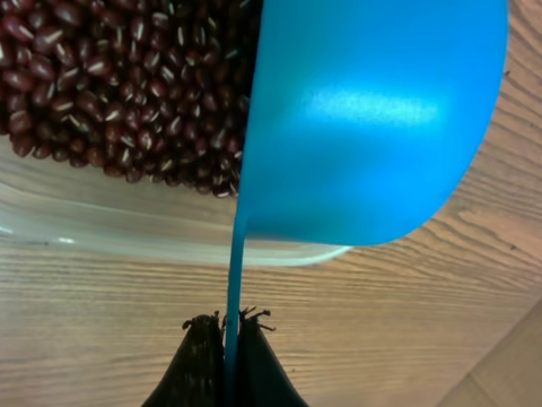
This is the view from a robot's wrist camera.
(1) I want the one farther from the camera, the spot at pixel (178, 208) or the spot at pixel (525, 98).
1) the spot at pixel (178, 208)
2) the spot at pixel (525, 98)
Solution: 2)
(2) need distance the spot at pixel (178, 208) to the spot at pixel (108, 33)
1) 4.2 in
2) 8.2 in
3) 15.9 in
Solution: 1)
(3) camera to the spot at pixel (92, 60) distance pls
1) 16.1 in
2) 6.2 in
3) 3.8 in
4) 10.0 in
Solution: 3)
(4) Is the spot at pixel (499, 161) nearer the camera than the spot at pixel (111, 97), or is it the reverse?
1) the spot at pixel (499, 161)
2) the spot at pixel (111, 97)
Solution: 2)
